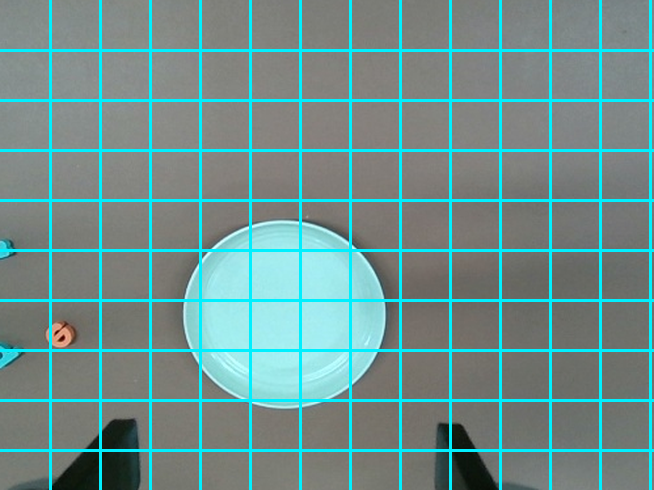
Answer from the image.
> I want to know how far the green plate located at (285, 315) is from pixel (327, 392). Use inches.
Looks like 3.5 inches.
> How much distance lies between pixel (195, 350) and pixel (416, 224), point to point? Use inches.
They're about 9.8 inches apart.
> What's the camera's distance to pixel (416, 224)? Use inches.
19.5 inches, roughly.
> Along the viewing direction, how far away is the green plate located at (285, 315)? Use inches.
Roughly 20.0 inches.
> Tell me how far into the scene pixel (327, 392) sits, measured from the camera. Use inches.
20.0 inches, roughly.
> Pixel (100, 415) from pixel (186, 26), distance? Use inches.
Roughly 16.1 inches.
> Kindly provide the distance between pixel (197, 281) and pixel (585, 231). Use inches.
Around 15.0 inches, point to point.
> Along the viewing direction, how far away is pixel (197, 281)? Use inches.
Looks like 19.0 inches.
